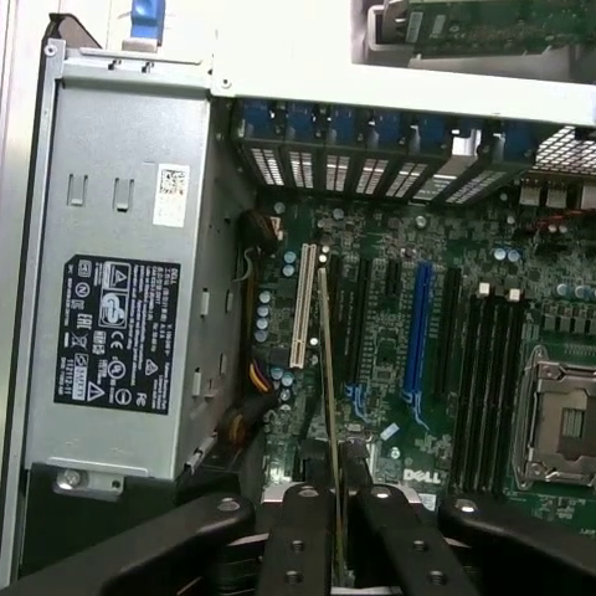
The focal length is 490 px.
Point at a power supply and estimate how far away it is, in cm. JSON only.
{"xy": [118, 335], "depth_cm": 20.8}
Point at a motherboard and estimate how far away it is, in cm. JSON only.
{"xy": [404, 248], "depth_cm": 34.8}
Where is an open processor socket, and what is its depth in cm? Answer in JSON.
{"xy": [571, 422], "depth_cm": 34.3}
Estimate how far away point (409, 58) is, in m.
0.33
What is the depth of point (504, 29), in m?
0.31
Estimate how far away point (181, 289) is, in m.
0.21
